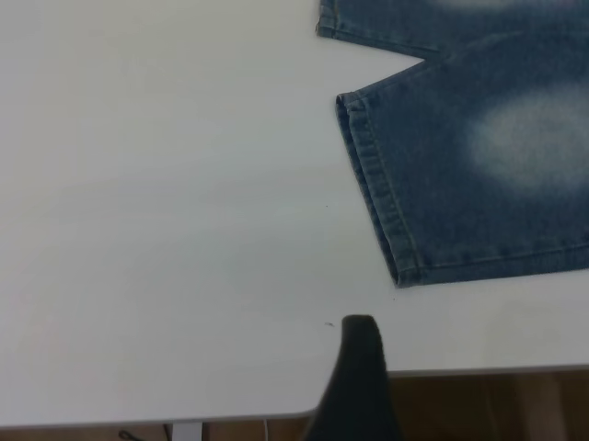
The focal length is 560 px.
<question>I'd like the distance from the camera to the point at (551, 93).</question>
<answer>452 mm</answer>
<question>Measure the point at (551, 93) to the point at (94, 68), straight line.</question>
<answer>388 mm</answer>
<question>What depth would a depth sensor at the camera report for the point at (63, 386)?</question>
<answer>378 mm</answer>
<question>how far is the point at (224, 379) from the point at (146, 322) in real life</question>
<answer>69 mm</answer>
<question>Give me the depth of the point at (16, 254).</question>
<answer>427 mm</answer>
